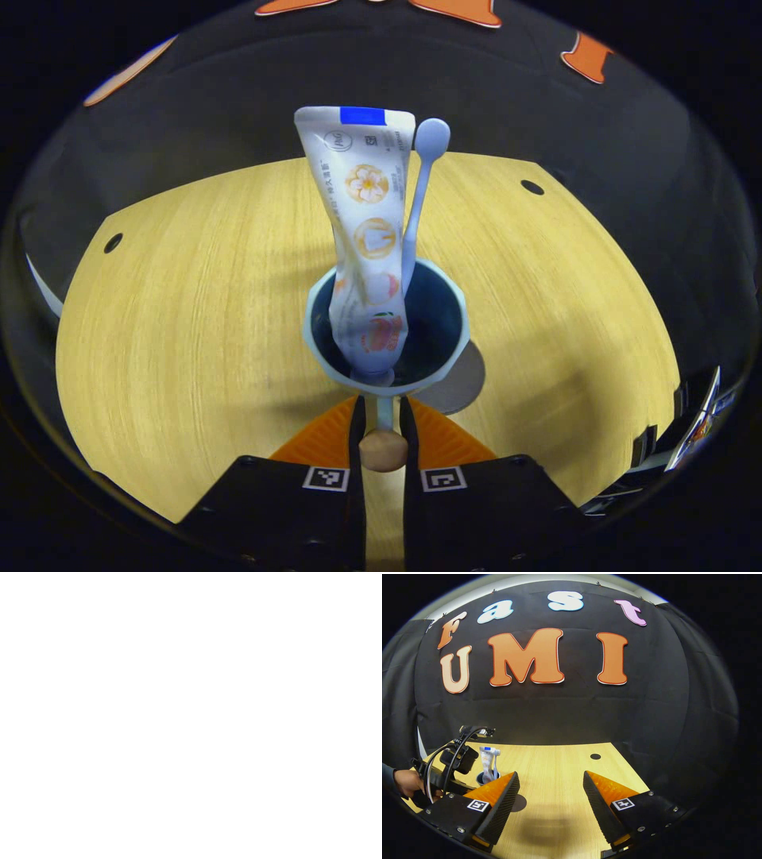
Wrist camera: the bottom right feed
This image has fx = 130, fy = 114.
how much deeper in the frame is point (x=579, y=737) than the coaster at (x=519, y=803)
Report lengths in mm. 392 mm.
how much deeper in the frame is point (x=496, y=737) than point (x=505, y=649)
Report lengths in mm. 177 mm.
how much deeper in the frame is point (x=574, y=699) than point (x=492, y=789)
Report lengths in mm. 497 mm.
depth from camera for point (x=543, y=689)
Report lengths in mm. 551 mm.
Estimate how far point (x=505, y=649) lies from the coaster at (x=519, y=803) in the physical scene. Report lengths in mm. 702 mm.
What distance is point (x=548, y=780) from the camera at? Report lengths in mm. 394 mm.
